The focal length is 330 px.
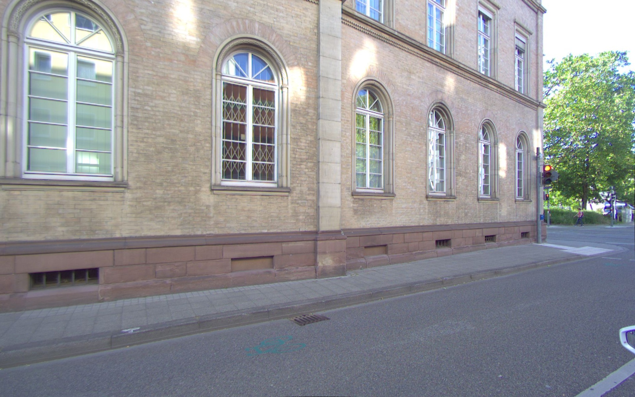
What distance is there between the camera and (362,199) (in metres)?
8.11

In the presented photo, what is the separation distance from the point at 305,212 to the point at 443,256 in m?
4.84

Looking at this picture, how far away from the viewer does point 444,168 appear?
10631 millimetres

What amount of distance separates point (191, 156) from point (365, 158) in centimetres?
441

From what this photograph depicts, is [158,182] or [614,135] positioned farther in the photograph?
[614,135]

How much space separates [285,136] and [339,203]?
205 centimetres

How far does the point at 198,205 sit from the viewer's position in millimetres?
5869

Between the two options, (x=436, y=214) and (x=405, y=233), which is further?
(x=436, y=214)

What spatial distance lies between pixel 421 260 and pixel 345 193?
2.88 m

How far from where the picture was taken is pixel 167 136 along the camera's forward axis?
562 centimetres

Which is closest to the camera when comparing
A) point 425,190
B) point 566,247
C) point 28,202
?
point 28,202

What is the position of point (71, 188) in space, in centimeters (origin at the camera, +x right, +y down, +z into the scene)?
(-379, -19, 497)

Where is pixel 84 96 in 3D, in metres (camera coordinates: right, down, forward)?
(-4.08, -1.75, 5.65)

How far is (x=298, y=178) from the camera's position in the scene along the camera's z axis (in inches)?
267

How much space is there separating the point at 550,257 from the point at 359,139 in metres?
6.76

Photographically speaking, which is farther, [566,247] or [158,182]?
[566,247]

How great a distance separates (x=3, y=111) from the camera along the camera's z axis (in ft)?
15.1

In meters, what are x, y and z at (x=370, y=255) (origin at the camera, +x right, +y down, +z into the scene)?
(1.28, 1.31, 8.18)

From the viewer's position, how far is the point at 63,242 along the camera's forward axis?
4885 mm

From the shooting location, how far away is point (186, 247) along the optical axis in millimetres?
5670

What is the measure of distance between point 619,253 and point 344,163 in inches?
409

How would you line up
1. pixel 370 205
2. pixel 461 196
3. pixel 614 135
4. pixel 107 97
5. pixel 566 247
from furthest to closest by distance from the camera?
1. pixel 614 135
2. pixel 566 247
3. pixel 461 196
4. pixel 370 205
5. pixel 107 97

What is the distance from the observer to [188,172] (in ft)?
18.9
